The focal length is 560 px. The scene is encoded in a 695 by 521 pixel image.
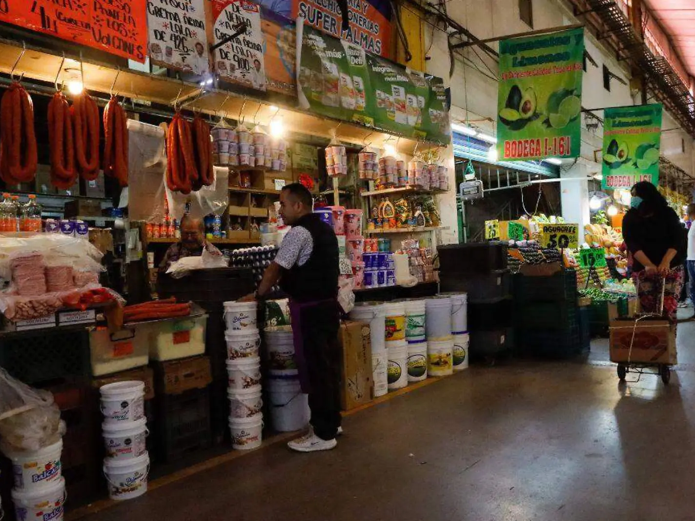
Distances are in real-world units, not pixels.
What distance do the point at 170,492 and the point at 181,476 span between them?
254mm

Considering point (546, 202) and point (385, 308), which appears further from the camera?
point (546, 202)

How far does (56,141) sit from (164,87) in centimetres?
141

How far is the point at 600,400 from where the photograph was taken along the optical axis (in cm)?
483

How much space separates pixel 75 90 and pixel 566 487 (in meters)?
5.02

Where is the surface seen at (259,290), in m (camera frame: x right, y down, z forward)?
(-0.64, 0.22, 4.06)

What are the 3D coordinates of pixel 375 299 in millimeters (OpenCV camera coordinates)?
(329, 467, 6598)

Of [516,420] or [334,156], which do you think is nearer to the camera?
[516,420]

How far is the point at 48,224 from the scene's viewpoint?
4857 mm

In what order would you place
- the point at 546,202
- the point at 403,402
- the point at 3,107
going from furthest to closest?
the point at 546,202
the point at 403,402
the point at 3,107

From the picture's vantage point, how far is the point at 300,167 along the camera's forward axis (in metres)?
8.24

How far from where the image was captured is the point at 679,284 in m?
5.64

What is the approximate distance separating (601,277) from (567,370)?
5.35 metres

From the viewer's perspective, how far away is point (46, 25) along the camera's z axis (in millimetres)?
4208

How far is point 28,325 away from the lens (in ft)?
10.6

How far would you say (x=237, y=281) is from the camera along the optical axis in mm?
4617

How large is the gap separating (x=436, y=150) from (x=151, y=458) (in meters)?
6.32

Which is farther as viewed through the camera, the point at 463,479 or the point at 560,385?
the point at 560,385

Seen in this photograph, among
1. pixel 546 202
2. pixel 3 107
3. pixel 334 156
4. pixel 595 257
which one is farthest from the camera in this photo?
pixel 546 202

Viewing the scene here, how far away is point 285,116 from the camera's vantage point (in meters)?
6.46

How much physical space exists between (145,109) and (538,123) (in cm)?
544

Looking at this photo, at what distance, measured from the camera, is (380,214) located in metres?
7.99

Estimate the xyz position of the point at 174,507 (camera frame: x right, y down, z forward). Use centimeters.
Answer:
(-99, 142, 320)
